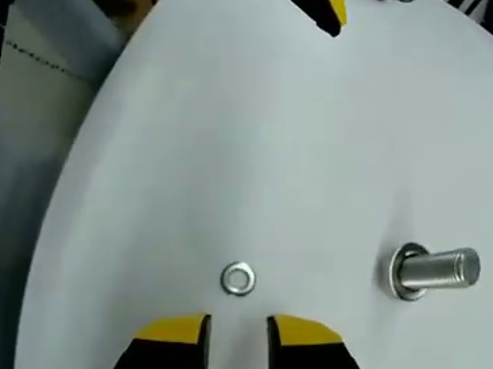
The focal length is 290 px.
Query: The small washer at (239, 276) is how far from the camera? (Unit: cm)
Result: Roughly 15.3 cm.
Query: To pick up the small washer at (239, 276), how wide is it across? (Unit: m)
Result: It measures about 0.019 m.
